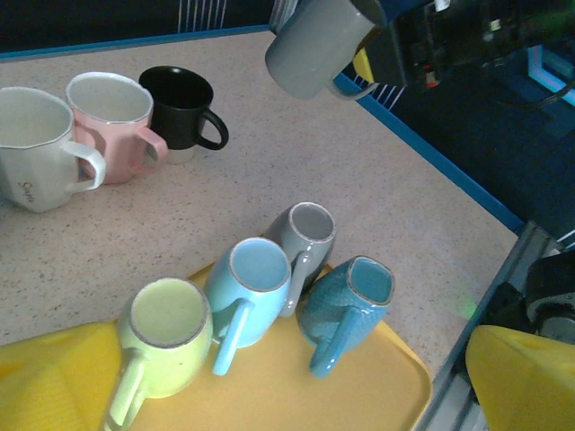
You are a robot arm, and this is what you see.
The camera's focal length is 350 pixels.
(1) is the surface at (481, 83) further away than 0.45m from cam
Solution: Yes
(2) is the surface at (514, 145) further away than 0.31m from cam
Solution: Yes
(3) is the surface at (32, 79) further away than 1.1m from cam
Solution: No
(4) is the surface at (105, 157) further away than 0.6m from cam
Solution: No
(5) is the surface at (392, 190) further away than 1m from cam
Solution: No
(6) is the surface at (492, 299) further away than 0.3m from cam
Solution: Yes
